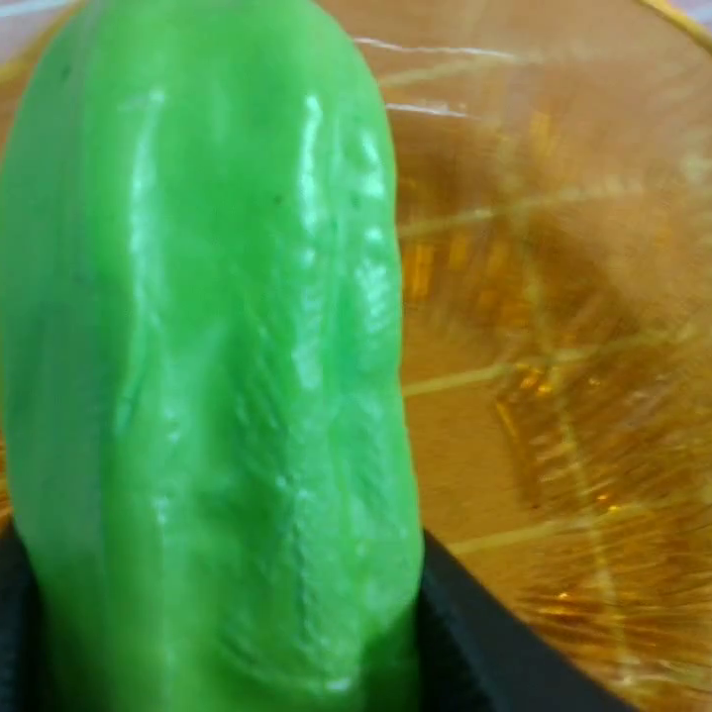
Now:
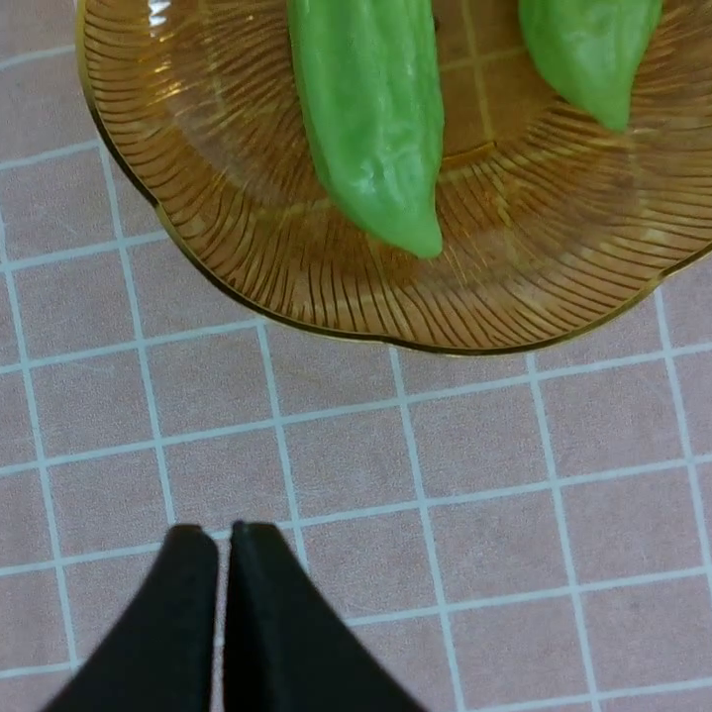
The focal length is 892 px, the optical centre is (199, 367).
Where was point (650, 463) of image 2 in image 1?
out of view
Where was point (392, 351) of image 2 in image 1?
out of view
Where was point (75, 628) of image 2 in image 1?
out of view
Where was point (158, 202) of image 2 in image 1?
out of view
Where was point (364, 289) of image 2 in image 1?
out of view
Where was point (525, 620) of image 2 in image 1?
out of view
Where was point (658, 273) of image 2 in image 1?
out of view
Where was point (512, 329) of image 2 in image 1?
out of view
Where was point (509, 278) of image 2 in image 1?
out of view
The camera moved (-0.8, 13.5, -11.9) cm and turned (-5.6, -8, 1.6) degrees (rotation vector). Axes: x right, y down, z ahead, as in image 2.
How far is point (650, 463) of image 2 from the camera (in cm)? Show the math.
In image 1: out of view, so can't triangulate
Depth ≈ 32.8 cm
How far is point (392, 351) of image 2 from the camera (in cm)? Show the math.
In image 1: out of view, so can't triangulate
Depth ≈ 33.7 cm
